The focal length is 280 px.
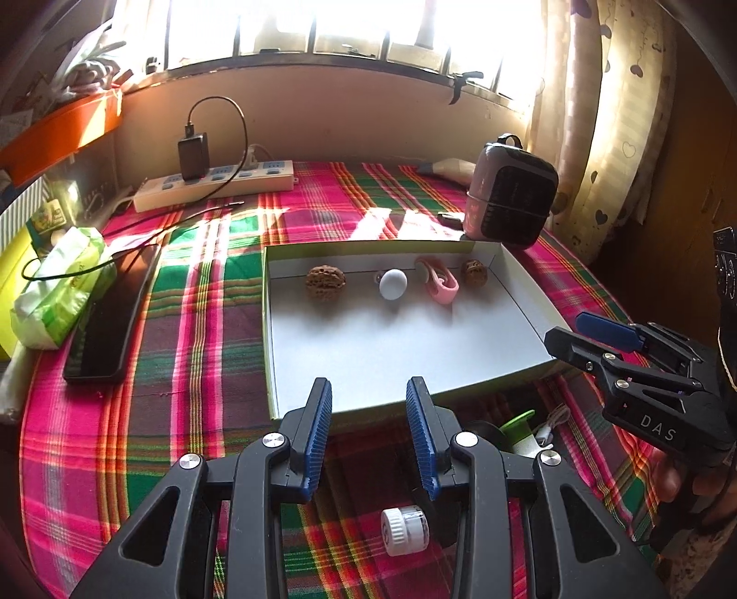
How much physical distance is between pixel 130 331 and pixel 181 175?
0.298 meters

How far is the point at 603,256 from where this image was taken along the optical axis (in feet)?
2.491

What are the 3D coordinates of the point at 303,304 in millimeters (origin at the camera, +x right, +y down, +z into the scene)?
(-51, -7, 223)

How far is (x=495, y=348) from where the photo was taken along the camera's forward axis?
0.731 feet

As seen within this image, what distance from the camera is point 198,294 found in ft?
0.703

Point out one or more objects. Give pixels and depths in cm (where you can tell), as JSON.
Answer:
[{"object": "phone", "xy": [108, 323]}, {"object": "small vial", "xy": [404, 530], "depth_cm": 10.3}, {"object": "tissue pack", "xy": [60, 286]}]

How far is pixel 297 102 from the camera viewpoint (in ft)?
1.319

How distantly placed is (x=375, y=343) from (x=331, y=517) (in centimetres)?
12.5

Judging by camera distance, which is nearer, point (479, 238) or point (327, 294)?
point (327, 294)

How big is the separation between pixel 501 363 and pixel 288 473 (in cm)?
19.5

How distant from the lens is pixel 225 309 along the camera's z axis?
0.209 metres

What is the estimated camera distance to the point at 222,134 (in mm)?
397

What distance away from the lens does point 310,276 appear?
213mm

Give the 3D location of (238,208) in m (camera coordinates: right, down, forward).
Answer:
(-0.166, -0.134, 0.320)

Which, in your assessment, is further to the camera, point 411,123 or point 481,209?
point 411,123

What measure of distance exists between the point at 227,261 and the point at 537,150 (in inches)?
24.01

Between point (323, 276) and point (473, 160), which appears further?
point (473, 160)

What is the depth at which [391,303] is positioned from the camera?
0.238 m
